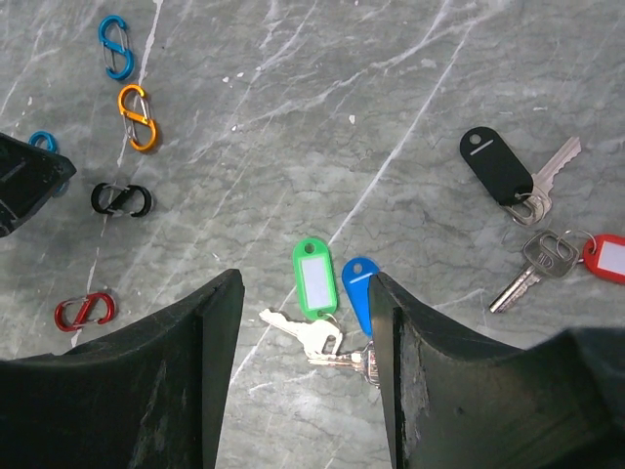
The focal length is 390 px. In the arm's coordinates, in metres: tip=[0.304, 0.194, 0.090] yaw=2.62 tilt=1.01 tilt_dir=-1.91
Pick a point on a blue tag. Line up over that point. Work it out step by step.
Blue tag: at (358, 269)
Going straight down, the gripper lands at: (351, 273)
Offset right in the picture ≈ 0.004 m
Offset up in the picture ≈ 0.002 m
Picture right, in the arm's axes = (cos(yaw), sin(yaw)) = (cos(2.62), sin(2.62)) = (-0.867, 0.498)
Picture up, in the arm's axes = (-sin(yaw), cos(yaw)) = (-0.498, -0.867)
Move = offset right × picture right + offset up × picture up = 0.004 × (-0.867, 0.498) + 0.002 × (-0.498, -0.867) = (-0.004, 0.000) m
New position = tip + move = (0.304, 0.194) + (-0.004, 0.000) = (0.300, 0.194) m
Length of the move = √((-0.004)² + 0.000²) = 0.004 m
Lined up to begin with (within 0.02 m)? 0.004 < 0.02, so yes
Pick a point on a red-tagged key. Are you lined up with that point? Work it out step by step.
Red-tagged key: at (604, 259)
Going straight down, the gripper lands at: (351, 273)
Offset right in the picture ≈ 0.129 m
Offset up in the picture ≈ 0.007 m
Picture right, in the arm's axes = (cos(yaw), sin(yaw)) = (cos(2.62), sin(2.62)) = (-0.867, 0.498)
Picture up, in the arm's axes = (-sin(yaw), cos(yaw)) = (-0.498, -0.867)
Move = offset right × picture right + offset up × picture up = 0.129 × (-0.867, 0.498) + 0.007 × (-0.498, -0.867) = (-0.115, 0.058) m
New position = tip + move = (0.304, 0.194) + (-0.115, 0.058) = (0.189, 0.252) m
Length of the move = √((-0.115)² + 0.058²) = 0.129 m
Lined up (within 0.02 m)? 0.129 ≥ 0.02, so no
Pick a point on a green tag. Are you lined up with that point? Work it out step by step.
Green tag: at (311, 254)
Going straight down, the gripper lands at: (351, 273)
Offset right in the picture ≈ -0.025 m
Offset up in the picture ≈ 0.011 m
Picture right, in the arm's axes = (cos(yaw), sin(yaw)) = (cos(2.62), sin(2.62)) = (-0.867, 0.498)
Picture up, in the arm's axes = (-sin(yaw), cos(yaw)) = (-0.498, -0.867)
Move = offset right × picture right + offset up × picture up = -0.025 × (-0.867, 0.498) + 0.011 × (-0.498, -0.867) = (0.016, -0.022) m
New position = tip + move = (0.304, 0.194) + (0.016, -0.022) = (0.320, 0.172) m
Length of the move = √(0.016² + (-0.022)²) = 0.027 m
Lined up (within 0.02 m)? 0.027 ≥ 0.02, so no
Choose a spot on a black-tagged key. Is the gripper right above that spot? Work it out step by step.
Black-tagged key: at (504, 176)
Going straight down, the gripper lands at: (351, 273)
Offset right in the picture ≈ 0.084 m
Offset up in the picture ≈ 0.052 m
Picture right, in the arm's axes = (cos(yaw), sin(yaw)) = (cos(2.62), sin(2.62)) = (-0.867, 0.498)
Picture up, in the arm's axes = (-sin(yaw), cos(yaw)) = (-0.498, -0.867)
Move = offset right × picture right + offset up × picture up = 0.084 × (-0.867, 0.498) + 0.052 × (-0.498, -0.867) = (-0.099, -0.003) m
New position = tip + move = (0.304, 0.194) + (-0.099, -0.003) = (0.205, 0.191) m
Length of the move = √((-0.099)² + (-0.003)²) = 0.099 m
Lined up (within 0.02 m)? 0.099 ≥ 0.02, so no
